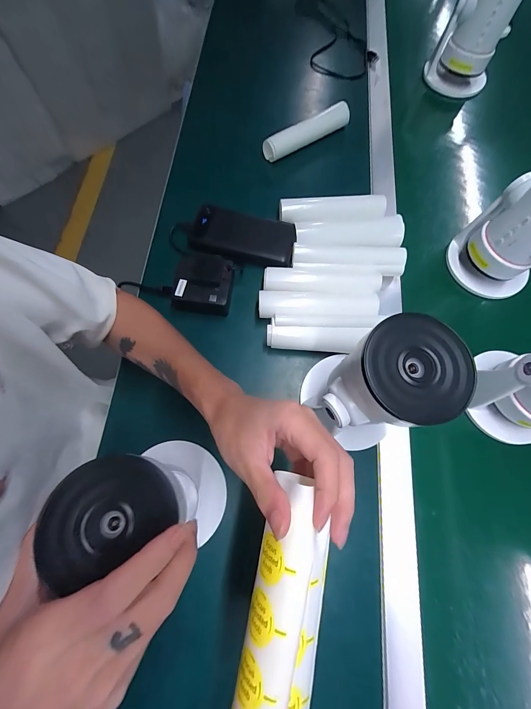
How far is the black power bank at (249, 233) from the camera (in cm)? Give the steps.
Opposite edges: (191, 226), (293, 249)
Physical size ~ 15.9 cm
Size in the image = sqrt((293 - 191)**2 + (249 - 226)**2) = 105 px
Focal length ~ 300 px
Depth = focal length * physical size / size in the image = 300 * 15.9 / 105 = 45.4 cm
